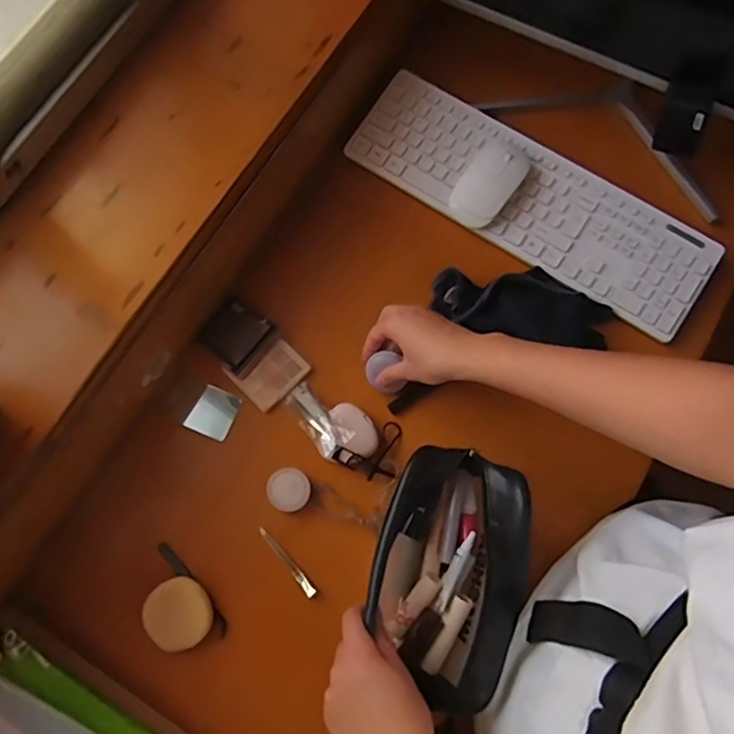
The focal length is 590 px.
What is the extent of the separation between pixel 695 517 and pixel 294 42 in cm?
60.0

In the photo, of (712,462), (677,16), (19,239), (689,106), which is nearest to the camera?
(712,462)

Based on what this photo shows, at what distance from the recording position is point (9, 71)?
502 mm

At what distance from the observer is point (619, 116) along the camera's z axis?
731mm

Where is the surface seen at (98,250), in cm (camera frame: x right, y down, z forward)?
(-25.2, -10.9, 55.0)

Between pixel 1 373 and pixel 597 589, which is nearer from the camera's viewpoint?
pixel 597 589

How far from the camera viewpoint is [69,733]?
50.8cm

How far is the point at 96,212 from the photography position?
56.2cm

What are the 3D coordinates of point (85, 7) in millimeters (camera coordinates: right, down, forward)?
(-258, -330, 539)

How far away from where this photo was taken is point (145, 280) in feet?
1.79

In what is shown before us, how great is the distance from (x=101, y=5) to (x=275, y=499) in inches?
19.77

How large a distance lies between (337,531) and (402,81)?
1.734 ft

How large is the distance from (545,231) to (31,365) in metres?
0.55

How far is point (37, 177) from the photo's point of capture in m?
0.58

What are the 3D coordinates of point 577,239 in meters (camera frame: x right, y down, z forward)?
(0.241, -0.146, 0.671)

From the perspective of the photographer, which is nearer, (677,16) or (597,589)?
(597,589)

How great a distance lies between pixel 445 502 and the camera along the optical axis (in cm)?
55.7

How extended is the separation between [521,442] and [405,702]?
0.29 metres

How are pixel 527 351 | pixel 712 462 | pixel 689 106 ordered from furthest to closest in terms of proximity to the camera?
1. pixel 689 106
2. pixel 527 351
3. pixel 712 462

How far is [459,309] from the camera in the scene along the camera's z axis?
638mm

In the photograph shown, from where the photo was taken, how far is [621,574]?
43.4 centimetres

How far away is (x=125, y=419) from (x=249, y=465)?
13.4 centimetres

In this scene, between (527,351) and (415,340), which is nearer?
(527,351)
